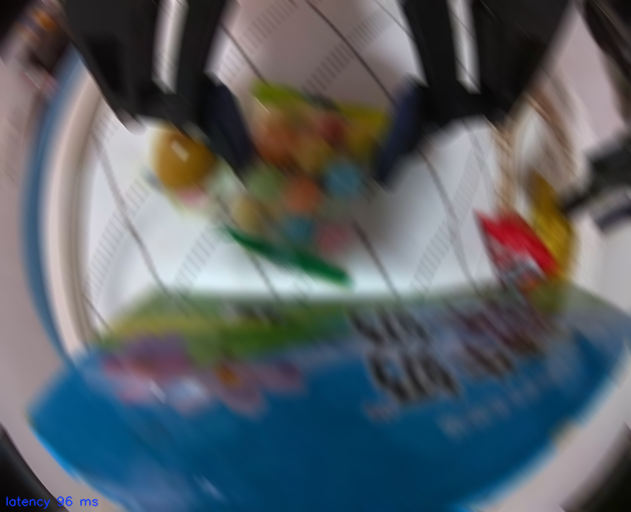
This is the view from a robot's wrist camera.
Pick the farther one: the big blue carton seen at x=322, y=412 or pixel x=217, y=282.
pixel x=217, y=282
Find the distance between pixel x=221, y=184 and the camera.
approximately 11.4 centimetres
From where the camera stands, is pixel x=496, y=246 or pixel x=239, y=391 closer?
pixel x=239, y=391
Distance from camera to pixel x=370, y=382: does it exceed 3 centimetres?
yes
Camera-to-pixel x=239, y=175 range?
approximately 9.8 centimetres
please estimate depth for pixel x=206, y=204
approximately 11.5 centimetres
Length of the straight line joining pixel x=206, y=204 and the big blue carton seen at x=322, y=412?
approximately 10.6 centimetres
